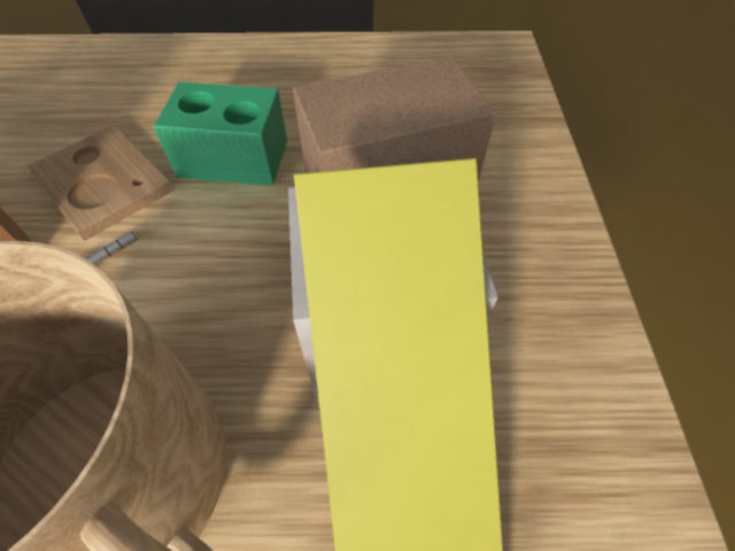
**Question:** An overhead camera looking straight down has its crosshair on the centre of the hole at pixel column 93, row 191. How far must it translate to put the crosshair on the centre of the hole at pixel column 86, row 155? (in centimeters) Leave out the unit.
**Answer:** 3

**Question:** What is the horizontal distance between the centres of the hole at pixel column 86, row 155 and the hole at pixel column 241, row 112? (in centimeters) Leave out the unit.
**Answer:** 11

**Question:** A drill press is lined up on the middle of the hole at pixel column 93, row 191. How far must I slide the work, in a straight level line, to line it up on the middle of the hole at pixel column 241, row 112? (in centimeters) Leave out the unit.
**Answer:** 10

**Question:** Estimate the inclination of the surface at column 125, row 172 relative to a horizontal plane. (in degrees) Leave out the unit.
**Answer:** 0

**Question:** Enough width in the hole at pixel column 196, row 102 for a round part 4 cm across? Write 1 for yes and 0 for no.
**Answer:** 0

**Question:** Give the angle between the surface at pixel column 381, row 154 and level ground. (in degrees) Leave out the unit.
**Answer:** 90

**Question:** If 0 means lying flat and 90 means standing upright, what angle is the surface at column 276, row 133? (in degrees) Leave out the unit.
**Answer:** 90

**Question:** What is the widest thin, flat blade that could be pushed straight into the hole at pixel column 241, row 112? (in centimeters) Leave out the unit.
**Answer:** 2

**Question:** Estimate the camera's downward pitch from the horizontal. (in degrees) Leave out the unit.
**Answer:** 56

